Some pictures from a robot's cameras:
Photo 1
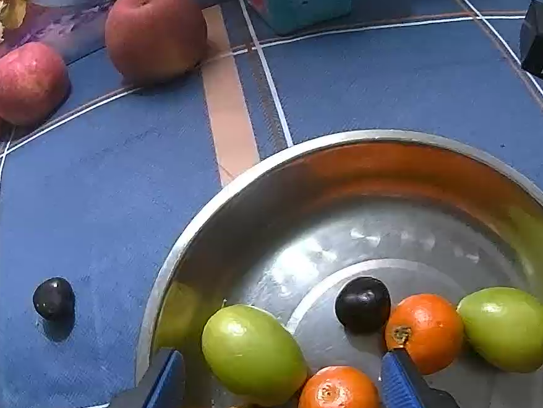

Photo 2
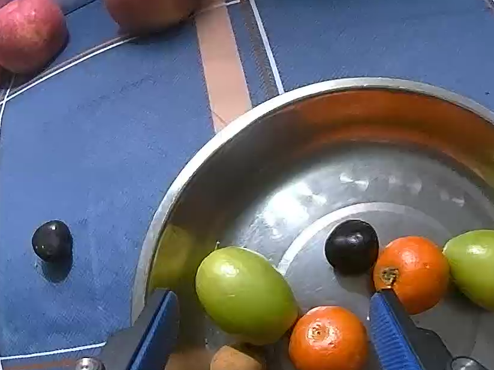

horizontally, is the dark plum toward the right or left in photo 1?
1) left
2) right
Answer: 2
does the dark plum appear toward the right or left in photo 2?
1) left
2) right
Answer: 2
